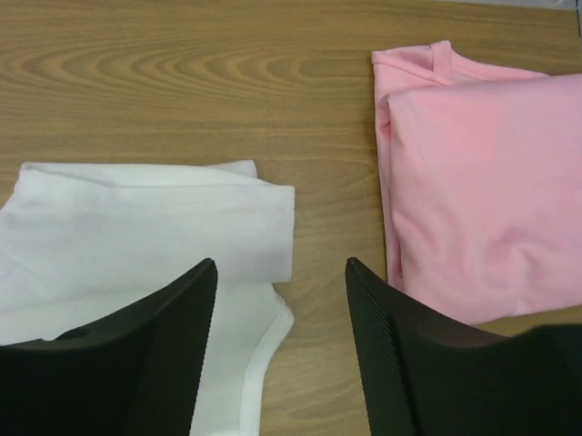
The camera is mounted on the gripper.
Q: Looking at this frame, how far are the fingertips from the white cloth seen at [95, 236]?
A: About 13.6 centimetres.
